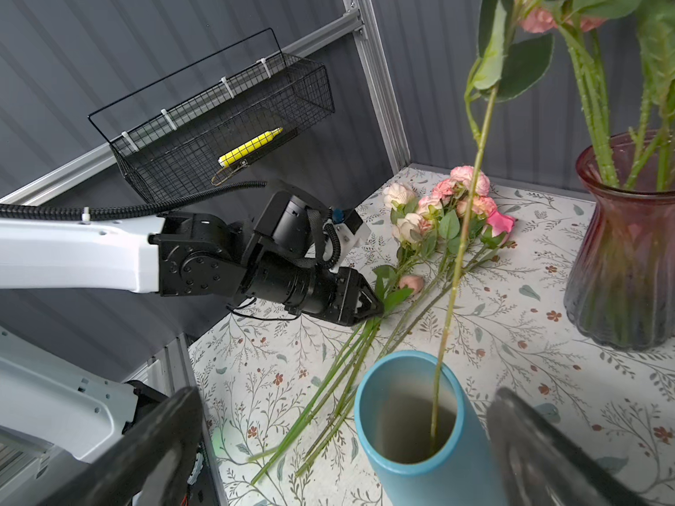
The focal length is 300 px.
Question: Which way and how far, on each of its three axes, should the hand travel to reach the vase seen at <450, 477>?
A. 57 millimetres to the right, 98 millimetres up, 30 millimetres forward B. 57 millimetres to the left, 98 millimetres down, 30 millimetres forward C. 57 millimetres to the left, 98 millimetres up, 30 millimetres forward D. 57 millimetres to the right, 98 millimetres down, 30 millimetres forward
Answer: D

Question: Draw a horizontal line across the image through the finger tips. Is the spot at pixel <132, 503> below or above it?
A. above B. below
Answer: B

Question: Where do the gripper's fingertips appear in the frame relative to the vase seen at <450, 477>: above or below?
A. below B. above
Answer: B

